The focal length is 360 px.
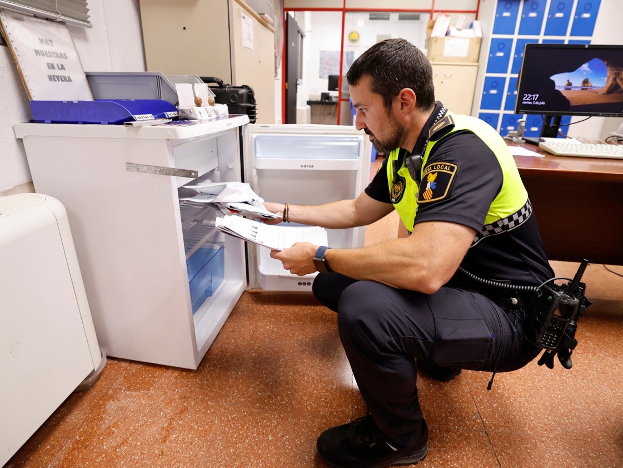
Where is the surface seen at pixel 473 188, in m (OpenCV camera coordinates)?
(0.36, -0.10, 0.80)

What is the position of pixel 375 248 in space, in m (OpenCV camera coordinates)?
(0.17, 0.04, 0.92)

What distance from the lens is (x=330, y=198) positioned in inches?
66.3

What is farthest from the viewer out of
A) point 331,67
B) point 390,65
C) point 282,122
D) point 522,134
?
point 331,67

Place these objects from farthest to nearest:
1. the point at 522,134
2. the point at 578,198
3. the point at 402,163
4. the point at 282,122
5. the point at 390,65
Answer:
the point at 282,122
the point at 522,134
the point at 578,198
the point at 402,163
the point at 390,65

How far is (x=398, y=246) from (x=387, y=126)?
0.37 m

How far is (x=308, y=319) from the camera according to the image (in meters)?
1.66

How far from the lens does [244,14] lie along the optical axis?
6.03 feet

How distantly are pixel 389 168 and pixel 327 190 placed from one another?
53 cm

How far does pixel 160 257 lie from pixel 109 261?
7.6 inches

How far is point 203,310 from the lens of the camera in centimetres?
162

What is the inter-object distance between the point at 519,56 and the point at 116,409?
17.4 feet

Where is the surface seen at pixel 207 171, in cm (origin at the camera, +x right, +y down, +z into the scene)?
(-43, -26, 147)

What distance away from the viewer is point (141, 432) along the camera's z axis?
108 centimetres

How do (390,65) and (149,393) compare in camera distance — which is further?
(149,393)

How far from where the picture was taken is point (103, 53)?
1.51m

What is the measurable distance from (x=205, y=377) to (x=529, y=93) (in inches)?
80.3

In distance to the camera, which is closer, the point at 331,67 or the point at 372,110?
the point at 372,110

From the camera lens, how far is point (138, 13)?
1696 mm

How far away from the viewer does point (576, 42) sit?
437cm

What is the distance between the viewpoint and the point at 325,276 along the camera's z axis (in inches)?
47.8

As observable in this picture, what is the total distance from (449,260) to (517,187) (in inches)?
11.6
